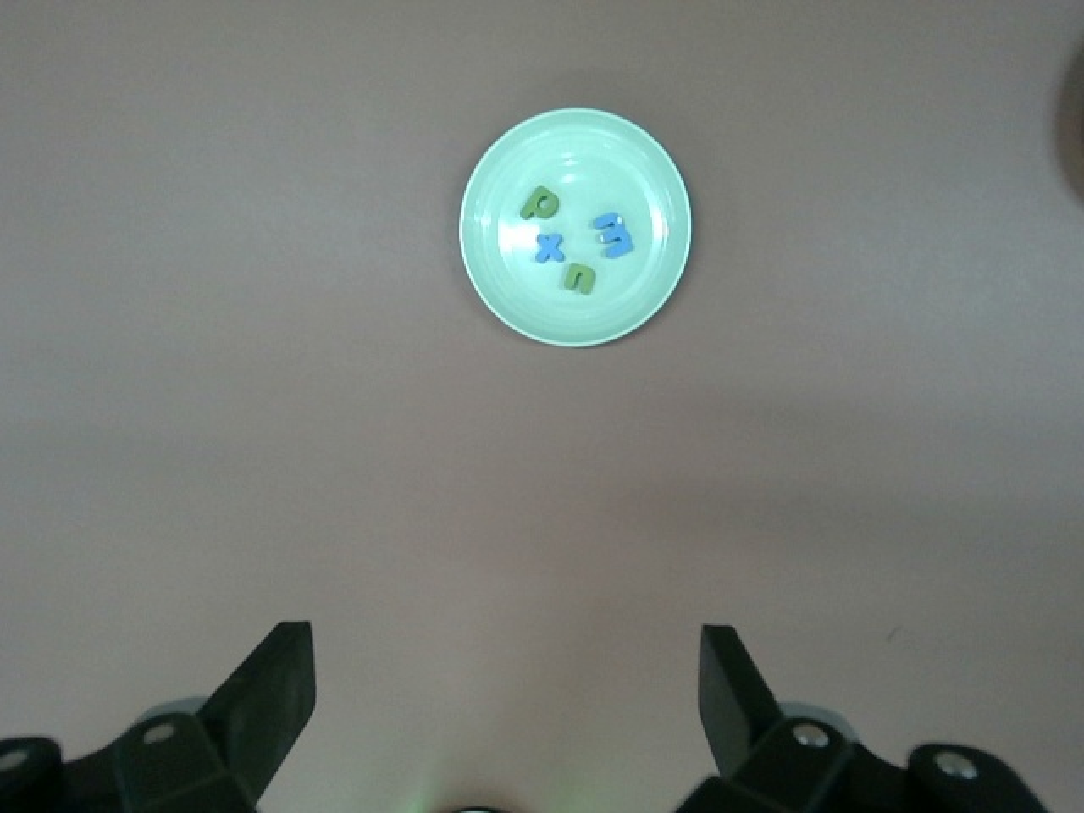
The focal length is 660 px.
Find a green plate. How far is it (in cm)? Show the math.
Location: (593, 160)
Endpoints: (575, 109), (575, 344)
Size in the image = 344 − 109 = 235 px
Physical size ≈ 19.9 cm
Depth = focal length × physical size / size in the image = 660 × 19.9 / 235 = 55.9 cm
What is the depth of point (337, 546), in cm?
65.2
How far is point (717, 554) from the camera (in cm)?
63.1
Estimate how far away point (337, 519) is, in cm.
64.8
